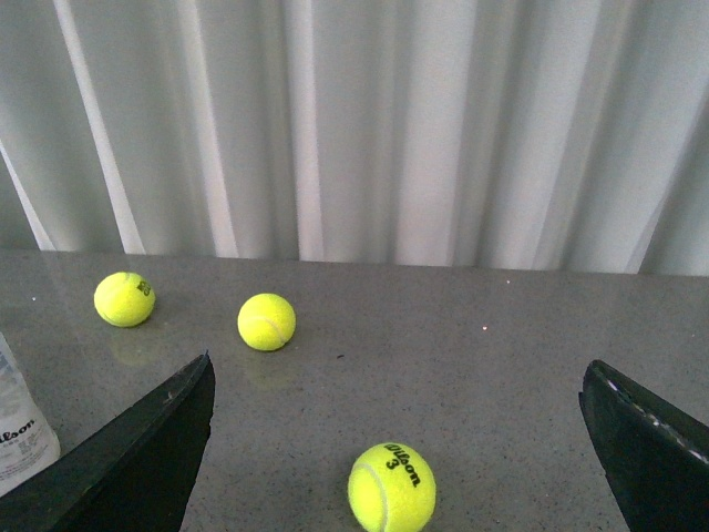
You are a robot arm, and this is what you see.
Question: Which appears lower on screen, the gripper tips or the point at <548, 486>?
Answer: the point at <548, 486>

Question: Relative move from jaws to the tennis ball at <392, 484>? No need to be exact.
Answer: 1 inch to the right, then 9 inches down, then 5 inches forward

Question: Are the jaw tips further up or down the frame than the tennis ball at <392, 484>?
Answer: up

